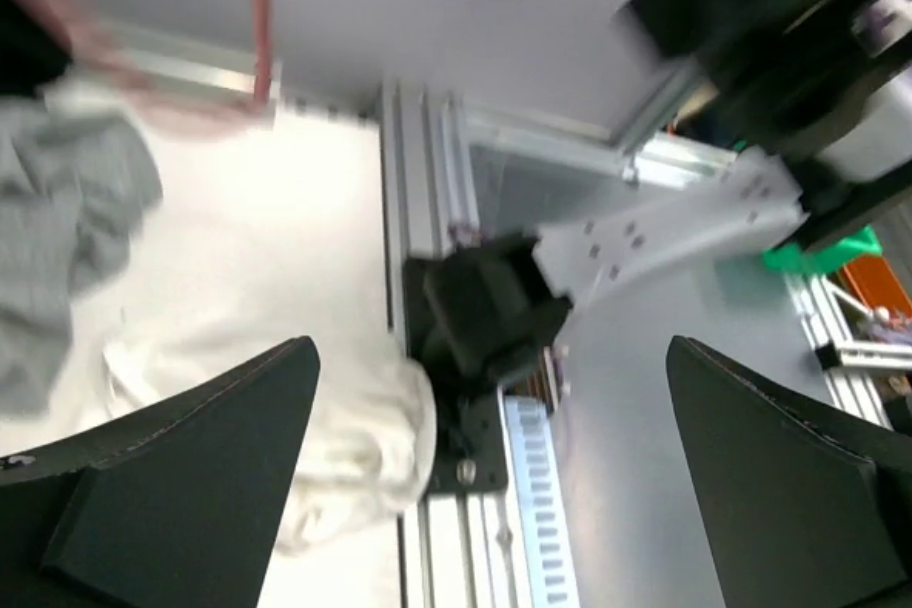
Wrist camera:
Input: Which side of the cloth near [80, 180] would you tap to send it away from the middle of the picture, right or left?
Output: Right.
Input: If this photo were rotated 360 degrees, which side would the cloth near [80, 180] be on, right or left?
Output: Left.
